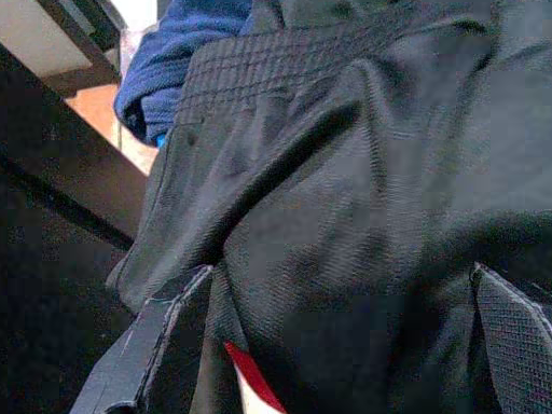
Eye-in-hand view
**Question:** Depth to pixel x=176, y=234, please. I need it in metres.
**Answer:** Somewhere near 0.152 metres.

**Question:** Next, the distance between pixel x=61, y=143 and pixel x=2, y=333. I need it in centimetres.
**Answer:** 15.8 centimetres or so.

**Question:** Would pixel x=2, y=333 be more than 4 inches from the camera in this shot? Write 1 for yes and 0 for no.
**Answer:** 1

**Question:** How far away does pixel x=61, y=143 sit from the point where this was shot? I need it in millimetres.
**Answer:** Approximately 338 millimetres.

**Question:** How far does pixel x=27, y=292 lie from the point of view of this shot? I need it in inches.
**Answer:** Around 10.1 inches.

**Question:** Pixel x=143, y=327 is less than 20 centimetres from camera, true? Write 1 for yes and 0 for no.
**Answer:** 1

